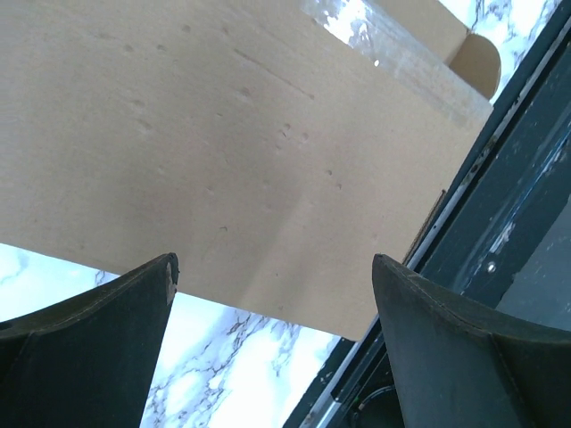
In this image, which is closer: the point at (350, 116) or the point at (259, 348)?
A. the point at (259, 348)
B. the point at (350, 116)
B. the point at (350, 116)

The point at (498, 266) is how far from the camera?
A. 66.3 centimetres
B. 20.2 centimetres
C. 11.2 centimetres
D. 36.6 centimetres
D. 36.6 centimetres

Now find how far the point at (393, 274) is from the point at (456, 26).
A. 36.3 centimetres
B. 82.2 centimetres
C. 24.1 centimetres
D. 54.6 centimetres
C. 24.1 centimetres

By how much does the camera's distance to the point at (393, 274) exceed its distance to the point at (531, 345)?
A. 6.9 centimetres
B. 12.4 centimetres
A. 6.9 centimetres

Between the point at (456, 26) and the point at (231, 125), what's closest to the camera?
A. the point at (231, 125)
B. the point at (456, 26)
A. the point at (231, 125)

